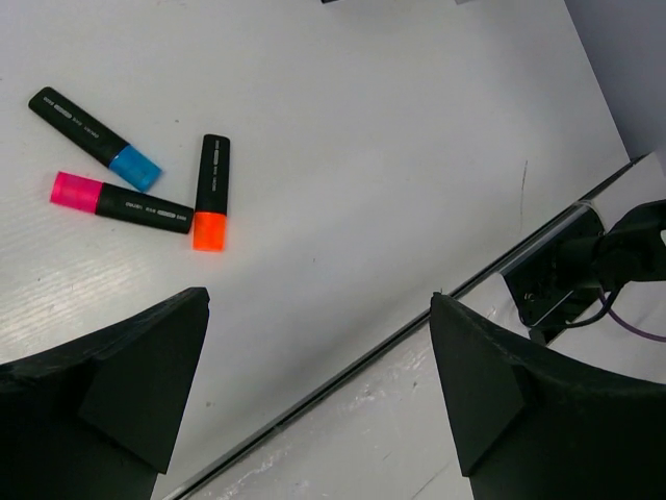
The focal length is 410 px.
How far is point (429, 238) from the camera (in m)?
0.462
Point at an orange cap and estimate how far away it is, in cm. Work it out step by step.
Pixel: (209, 224)
Edge pixels: (208, 250), (210, 212)
Apparent size = √((210 − 208)² + (250 − 212)²) = 38 px
Physical size ≈ 3.2 cm
Distance = focal length × physical size ÷ apparent size = 410 × 3.2 ÷ 38 = 34.5 cm
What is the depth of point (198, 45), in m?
0.377
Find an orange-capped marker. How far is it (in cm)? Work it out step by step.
Pixel: (213, 167)
Edge pixels: (207, 250), (216, 135)
Apparent size = √((216 − 207)² + (250 − 135)²) = 115 px
Physical size ≈ 10.3 cm
Distance = focal length × physical size ÷ apparent size = 410 × 10.3 ÷ 115 = 36.7 cm
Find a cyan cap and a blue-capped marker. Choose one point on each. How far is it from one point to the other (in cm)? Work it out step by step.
Cyan cap: at (130, 164), depth ≈ 33.1 cm
Blue-capped marker: at (77, 125), depth ≈ 31.8 cm
Difference across the image ≈ 4.6 cm
Depth difference = 33.1 − 31.8 = 1.3 cm
Straight-line distance = √(difference across the image² + depth difference²) = √(4.6² + 1.3²) = 4.8 cm
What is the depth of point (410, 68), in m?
0.474
